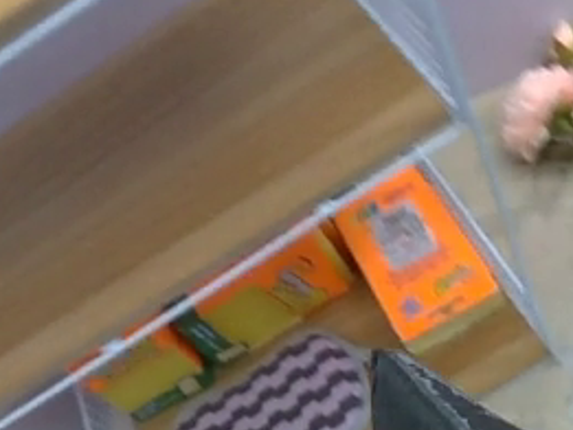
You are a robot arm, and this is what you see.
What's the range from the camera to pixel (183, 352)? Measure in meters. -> It's 0.615 m away.
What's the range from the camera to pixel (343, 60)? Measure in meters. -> It's 0.436 m away.
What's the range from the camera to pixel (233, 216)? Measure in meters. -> It's 0.408 m away.
